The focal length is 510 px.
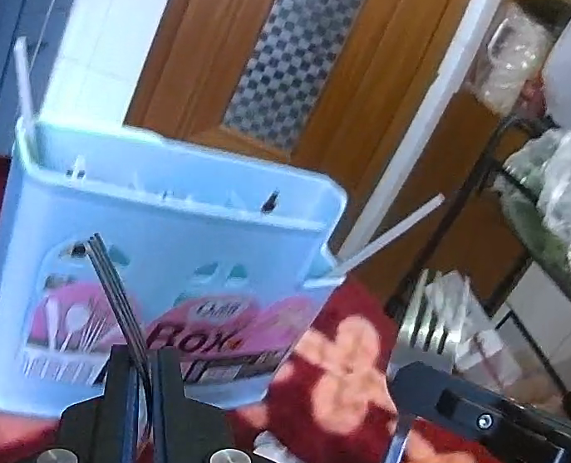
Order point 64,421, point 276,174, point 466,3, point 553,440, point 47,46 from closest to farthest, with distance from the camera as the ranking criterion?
point 64,421
point 553,440
point 276,174
point 47,46
point 466,3

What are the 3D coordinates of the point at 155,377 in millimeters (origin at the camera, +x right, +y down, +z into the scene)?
(-27, 32, 106)

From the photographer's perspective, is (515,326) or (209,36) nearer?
(515,326)

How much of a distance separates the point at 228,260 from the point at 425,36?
1.522 meters

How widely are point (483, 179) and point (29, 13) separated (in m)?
1.146

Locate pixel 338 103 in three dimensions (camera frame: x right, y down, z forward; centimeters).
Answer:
(18.2, -40.5, 161.5)

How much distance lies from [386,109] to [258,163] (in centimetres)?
142.9

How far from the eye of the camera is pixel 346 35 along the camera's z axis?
5.006 feet

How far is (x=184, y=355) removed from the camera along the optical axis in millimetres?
259

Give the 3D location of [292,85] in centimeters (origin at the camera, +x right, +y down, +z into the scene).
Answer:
(3.6, -45.7, 159.0)

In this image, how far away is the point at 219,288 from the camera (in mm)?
238

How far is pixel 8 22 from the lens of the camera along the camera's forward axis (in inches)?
40.70

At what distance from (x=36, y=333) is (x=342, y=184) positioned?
1.572 m

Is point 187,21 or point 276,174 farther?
point 187,21

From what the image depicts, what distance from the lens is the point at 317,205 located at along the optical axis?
0.325 meters

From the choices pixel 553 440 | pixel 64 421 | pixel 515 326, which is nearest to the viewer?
pixel 64 421

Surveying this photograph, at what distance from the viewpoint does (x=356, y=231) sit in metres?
1.795

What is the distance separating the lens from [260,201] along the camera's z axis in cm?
30.7

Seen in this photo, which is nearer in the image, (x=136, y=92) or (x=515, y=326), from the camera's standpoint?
(x=515, y=326)

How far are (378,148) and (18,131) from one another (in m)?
1.569

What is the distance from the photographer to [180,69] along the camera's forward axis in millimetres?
1529

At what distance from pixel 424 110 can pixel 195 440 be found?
5.461ft

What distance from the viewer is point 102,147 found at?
237 millimetres
